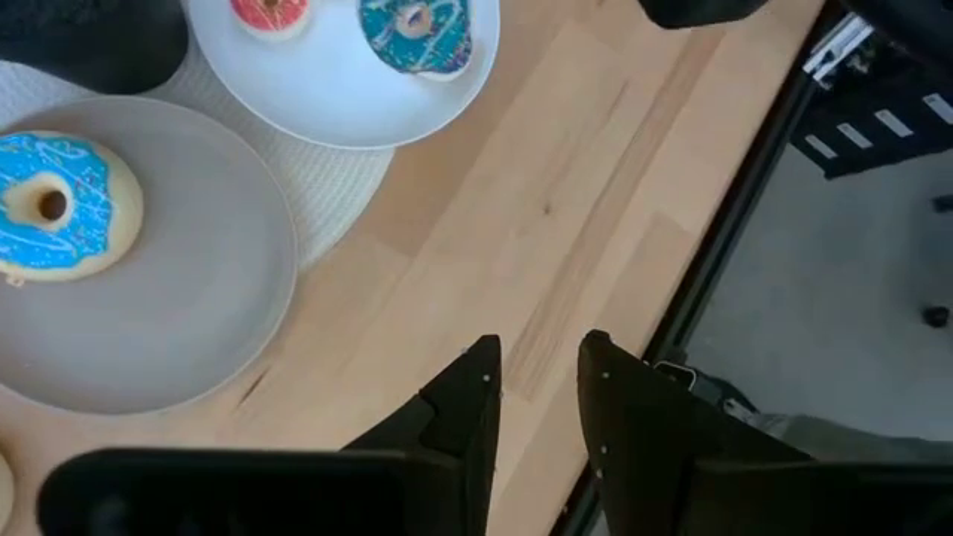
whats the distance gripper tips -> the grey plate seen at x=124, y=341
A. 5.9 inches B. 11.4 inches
B
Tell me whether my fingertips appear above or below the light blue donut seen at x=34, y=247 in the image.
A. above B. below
B
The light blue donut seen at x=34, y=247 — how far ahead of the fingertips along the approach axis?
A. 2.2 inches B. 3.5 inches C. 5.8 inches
C
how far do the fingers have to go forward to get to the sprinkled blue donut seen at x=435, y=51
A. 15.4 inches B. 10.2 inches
B
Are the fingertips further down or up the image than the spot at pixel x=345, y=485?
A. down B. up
B
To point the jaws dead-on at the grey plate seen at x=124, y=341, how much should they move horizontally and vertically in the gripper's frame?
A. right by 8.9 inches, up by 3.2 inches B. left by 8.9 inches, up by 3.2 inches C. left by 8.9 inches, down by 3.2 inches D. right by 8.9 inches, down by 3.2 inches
C
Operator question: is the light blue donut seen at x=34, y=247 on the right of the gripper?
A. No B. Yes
A
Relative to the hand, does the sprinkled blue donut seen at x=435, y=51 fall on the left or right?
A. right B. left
B
